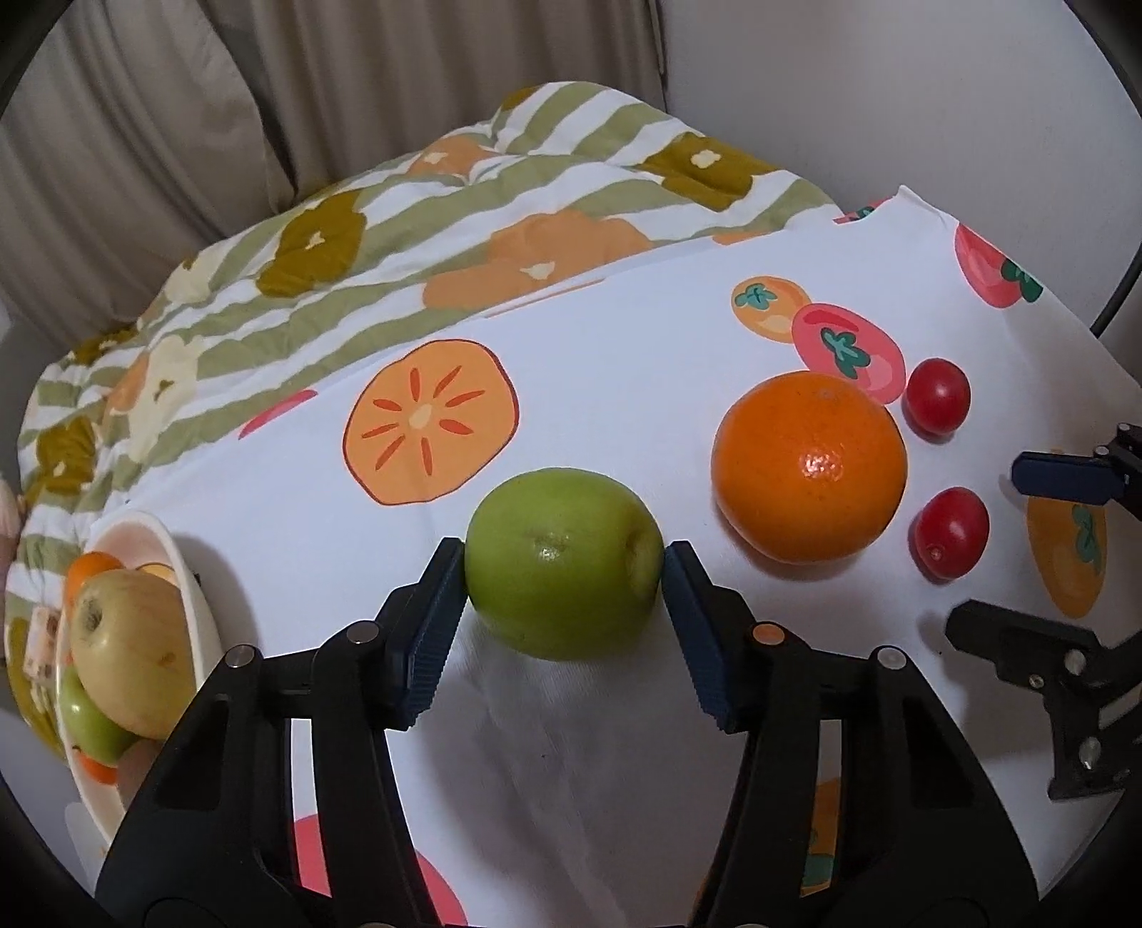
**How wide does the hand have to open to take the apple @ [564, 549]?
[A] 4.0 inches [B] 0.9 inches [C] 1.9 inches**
[C] 1.9 inches

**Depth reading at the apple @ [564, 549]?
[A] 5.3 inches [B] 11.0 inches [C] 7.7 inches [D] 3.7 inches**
[D] 3.7 inches

